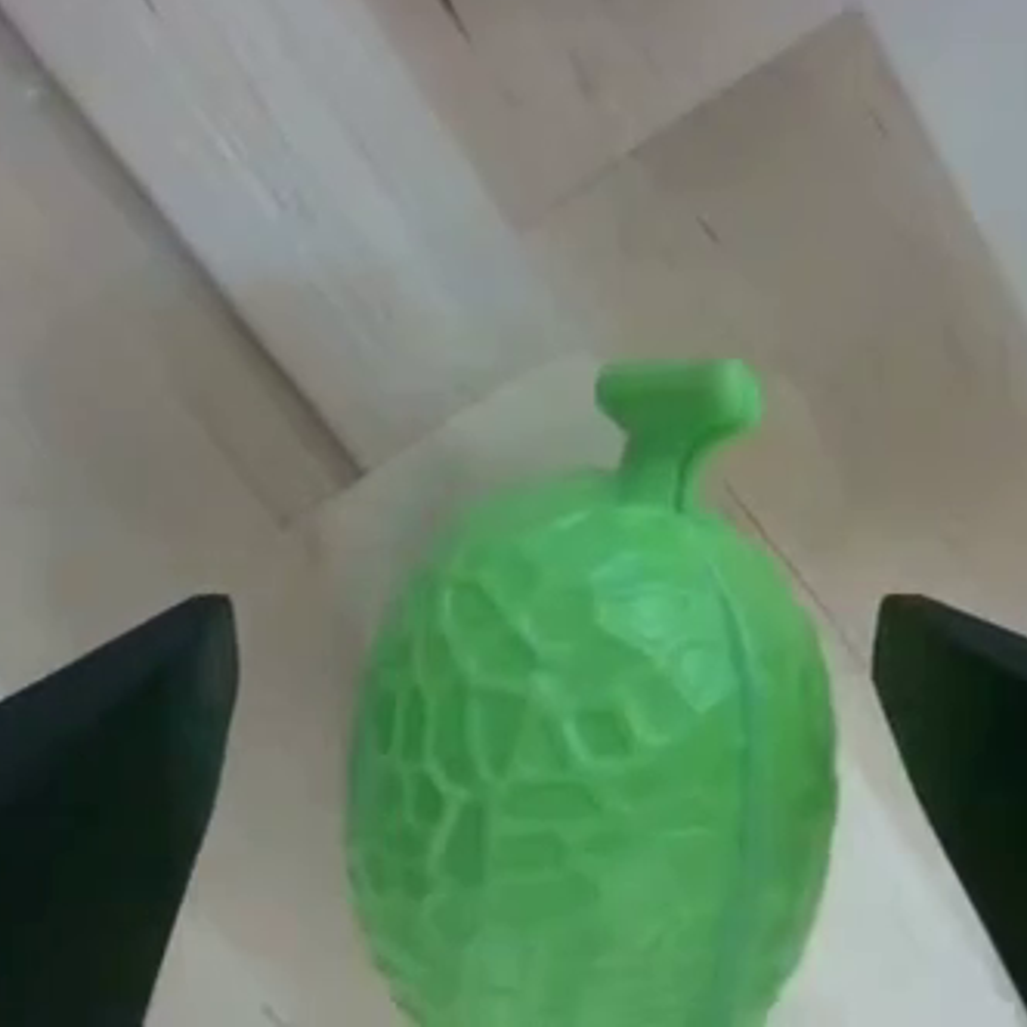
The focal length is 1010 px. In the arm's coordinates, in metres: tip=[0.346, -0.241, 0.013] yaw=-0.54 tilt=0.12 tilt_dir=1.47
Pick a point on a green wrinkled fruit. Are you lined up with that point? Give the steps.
Green wrinkled fruit: pixel (595, 793)
Where the gripper would land: (590, 638)
Gap right in the picture ≈ -0.001 m
Gap up in the picture ≈ -0.002 m
Picture right, in the arm's axes = (cos(yaw), sin(yaw)) = (cos(-0.54), sin(-0.54)) = (0.858, -0.514)
Picture up, in the arm's axes = (-sin(yaw), cos(yaw)) = (0.514, 0.858)
Move = gap right * picture right + gap up * picture up = -0.001 * (0.858, -0.514) + (-0.002) * (0.514, 0.858) = (-0.002, -0.001) m
Target = tip + move = (0.346, -0.241) + (-0.002, -0.001) = (0.344, -0.242) m
Length of the move = sqrt((-0.002)^2 + (-0.001)^2) = 0.002 m
Lined up (within 0.02 m)? 0.002 < 0.02, so yes
